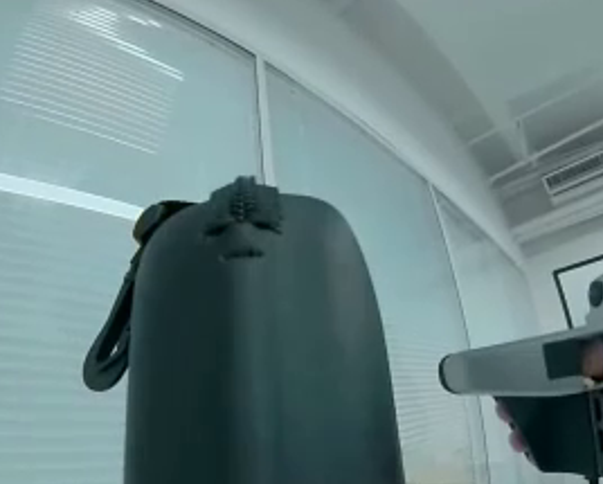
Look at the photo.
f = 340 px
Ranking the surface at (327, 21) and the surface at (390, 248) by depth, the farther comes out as the surface at (327, 21).
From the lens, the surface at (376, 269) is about 1.07 m away.
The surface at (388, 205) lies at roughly 1.32 m from the camera.
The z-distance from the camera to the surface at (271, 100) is 1.06 m.
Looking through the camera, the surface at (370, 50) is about 2.15 m away.
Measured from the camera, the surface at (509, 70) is 2.41 m away.
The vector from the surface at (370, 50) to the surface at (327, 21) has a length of 0.42 m.
